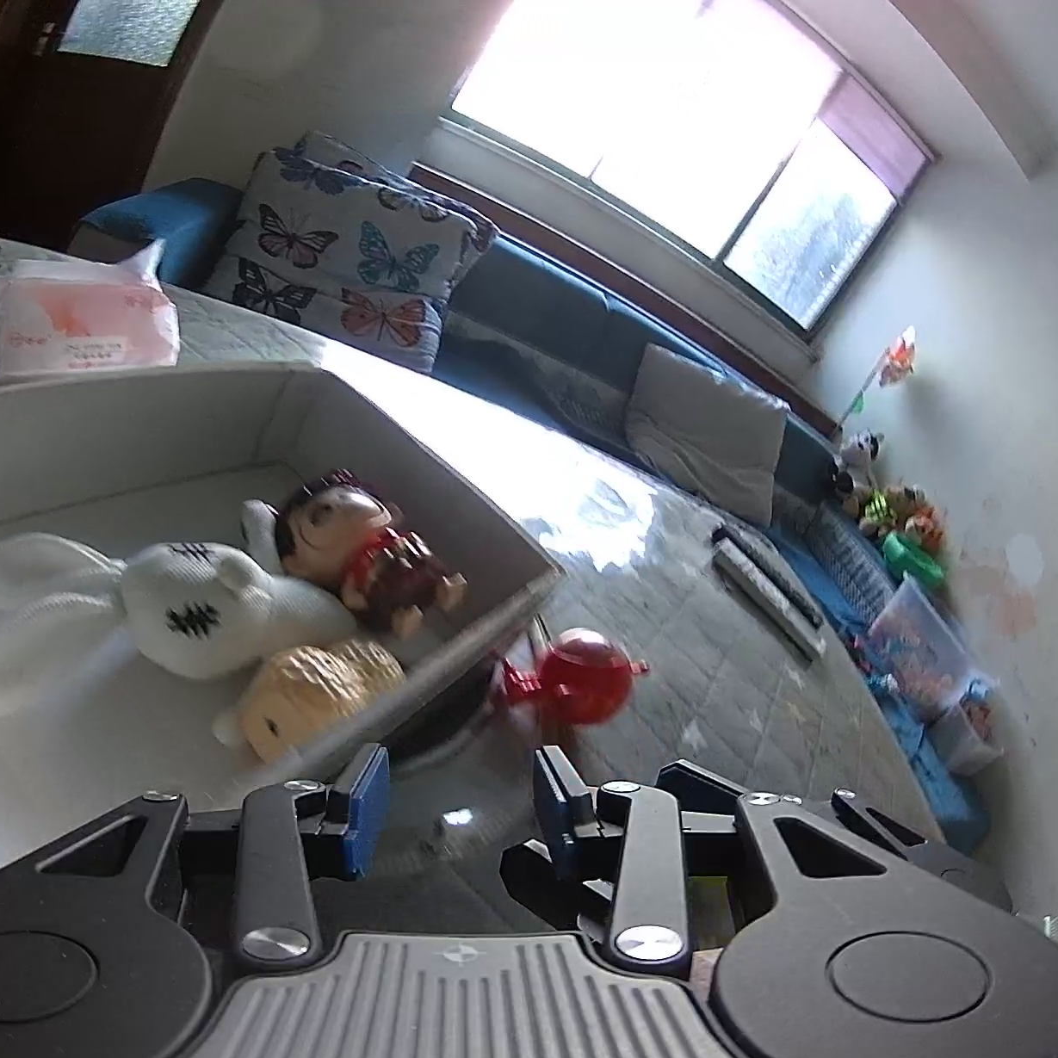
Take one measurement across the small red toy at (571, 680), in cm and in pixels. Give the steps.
Actual span ≈ 4.6 cm
Opposite edges: (558, 719), (589, 630)
Apparent span = √((589 - 558)² + (719 - 630)²) = 94 px
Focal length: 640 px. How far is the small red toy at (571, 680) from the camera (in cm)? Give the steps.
Distance = focal length × actual span / apparent span = 640 × 4.6 / 94 = 31.3 cm
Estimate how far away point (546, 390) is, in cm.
180.7
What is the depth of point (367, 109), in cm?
142.1
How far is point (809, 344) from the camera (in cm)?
261.8
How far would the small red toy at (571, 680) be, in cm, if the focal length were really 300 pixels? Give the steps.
Distance = focal length × actual span / apparent span = 300 × 4.6 / 94 = 14.7 cm
